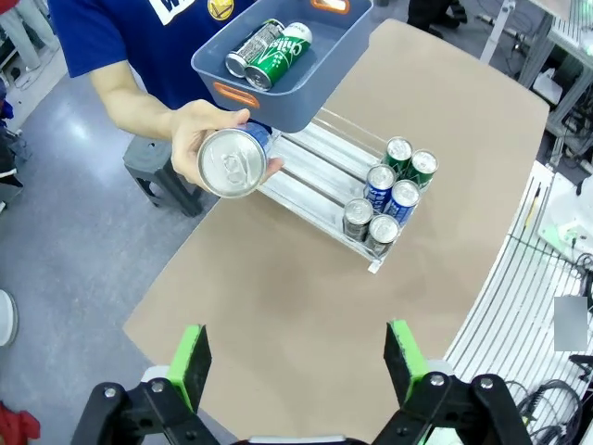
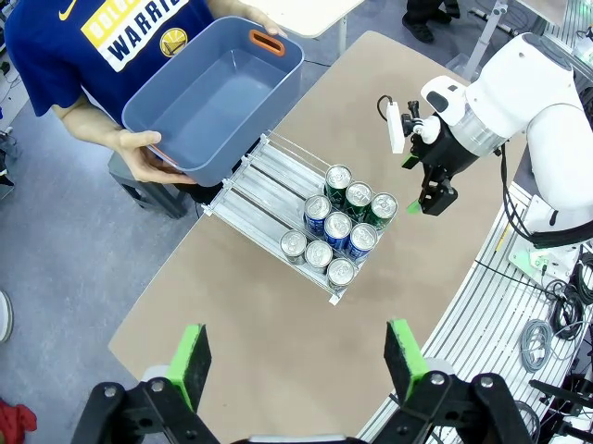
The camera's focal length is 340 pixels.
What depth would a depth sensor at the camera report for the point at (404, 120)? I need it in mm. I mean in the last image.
Estimated at 414 millimeters.

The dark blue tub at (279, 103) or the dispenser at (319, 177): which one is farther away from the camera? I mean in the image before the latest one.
I'd go with the dispenser.

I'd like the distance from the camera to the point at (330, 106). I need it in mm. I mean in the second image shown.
I'd estimate 843 millimeters.

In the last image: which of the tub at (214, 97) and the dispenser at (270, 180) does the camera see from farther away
Probably the dispenser.

